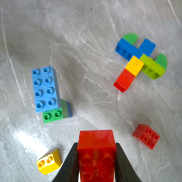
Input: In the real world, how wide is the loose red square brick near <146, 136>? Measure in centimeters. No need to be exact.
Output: around 3 centimeters
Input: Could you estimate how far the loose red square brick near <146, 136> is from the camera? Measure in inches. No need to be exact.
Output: around 8 inches
